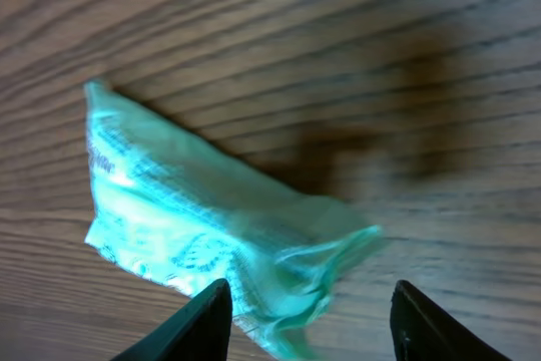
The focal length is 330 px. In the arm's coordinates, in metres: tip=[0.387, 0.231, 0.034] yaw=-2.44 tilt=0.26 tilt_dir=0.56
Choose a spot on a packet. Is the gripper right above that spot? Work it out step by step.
Packet: at (192, 236)
Spot straight below the gripper: (323, 260)
Error right in the picture ≈ -0.049 m
Error up in the picture ≈ 0.002 m
Picture right, in the arm's axes = (cos(yaw), sin(yaw)) = (cos(-2.44), sin(-2.44)) = (-0.764, -0.645)
Picture up, in the arm's axes = (-sin(yaw), cos(yaw)) = (0.645, -0.764)
Move = error right · picture right + error up · picture up = -0.049 · (-0.764, -0.645) + 0.002 · (0.645, -0.764) = (0.039, 0.030) m
Goal = tip + move = (0.387, 0.231) + (0.039, 0.030) = (0.426, 0.261) m
Distance to move = √(0.039² + 0.030²) = 0.049 m
Lined up (within 0.02 m)? 0.049 ≥ 0.02, so no
